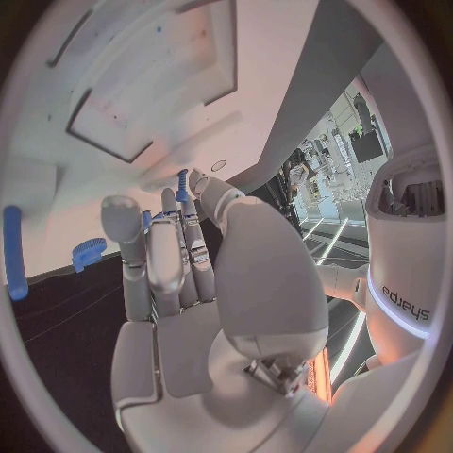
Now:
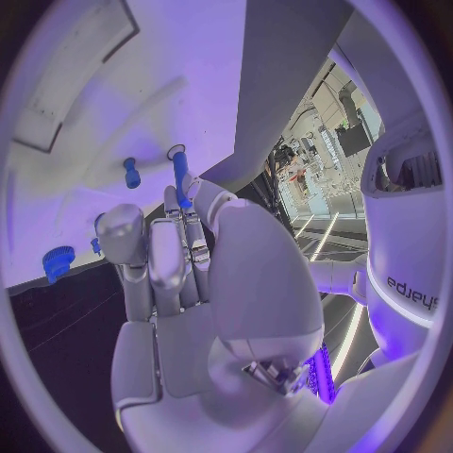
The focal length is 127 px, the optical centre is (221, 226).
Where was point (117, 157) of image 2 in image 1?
[173, 167]
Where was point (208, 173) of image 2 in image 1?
[233, 178]
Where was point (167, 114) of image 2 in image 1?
[220, 138]
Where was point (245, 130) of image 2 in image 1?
[271, 146]
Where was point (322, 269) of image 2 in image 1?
[327, 274]
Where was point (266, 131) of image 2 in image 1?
[287, 145]
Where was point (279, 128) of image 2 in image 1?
[298, 142]
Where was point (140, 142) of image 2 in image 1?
[194, 158]
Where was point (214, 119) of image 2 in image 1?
[251, 141]
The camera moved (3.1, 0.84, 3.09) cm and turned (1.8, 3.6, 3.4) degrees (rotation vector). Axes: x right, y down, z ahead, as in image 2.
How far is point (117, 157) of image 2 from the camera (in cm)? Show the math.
Same point in image 1: (173, 167)
Lens distortion: too large to triangulate
Estimated depth ≈ 7.7 cm
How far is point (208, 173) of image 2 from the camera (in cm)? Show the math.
Same point in image 1: (233, 178)
Lens distortion: too large to triangulate
Estimated depth ≈ 23.6 cm
